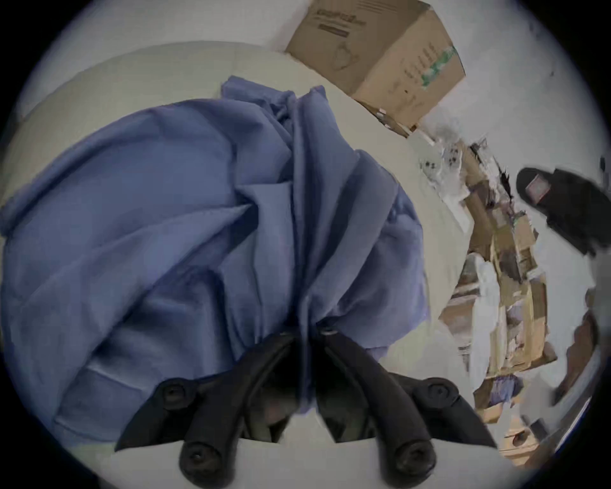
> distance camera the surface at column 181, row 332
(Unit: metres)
0.082 metres.
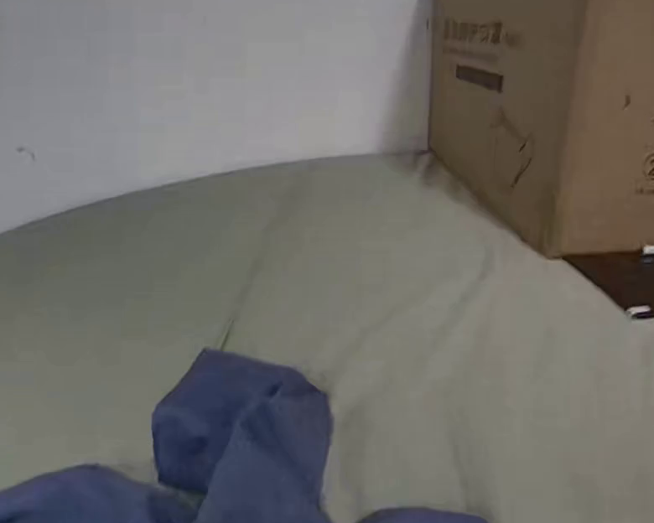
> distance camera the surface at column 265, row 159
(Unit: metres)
1.109 metres.
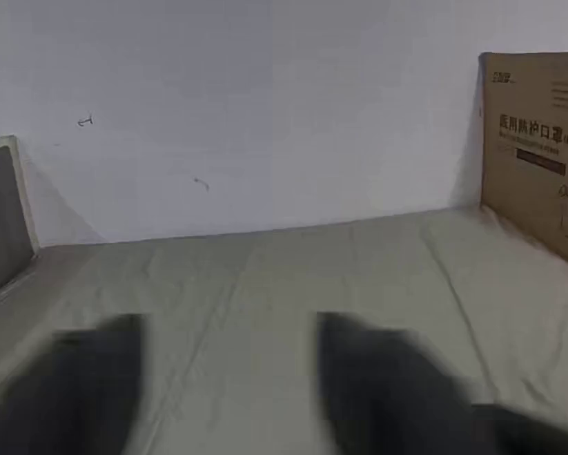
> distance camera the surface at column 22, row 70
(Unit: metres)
0.944 metres.
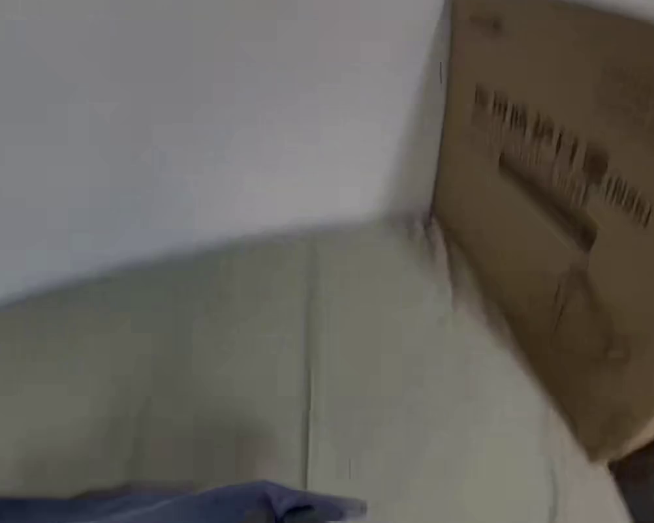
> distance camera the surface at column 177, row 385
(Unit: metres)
0.442 metres.
